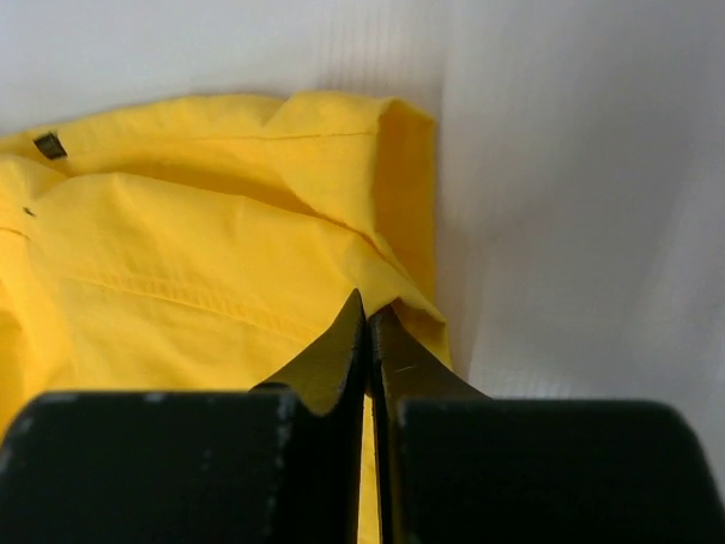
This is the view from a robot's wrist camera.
distance from camera to point (x=271, y=34)?
a) 200 millimeters
b) 348 millimeters
c) 115 millimeters
a
Checking: how far is point (x=340, y=78) from my camera right now?
a) 184 millimeters
b) 310 millimeters
c) 880 millimeters
d) 523 millimeters
a
Need depth of point (x=641, y=66) from the camera.
a) 33 millimeters
b) 129 millimeters
c) 65 millimeters
b
So how far away from us is point (x=664, y=349) in this picture?
a) 141 millimeters
b) 244 millimeters
a
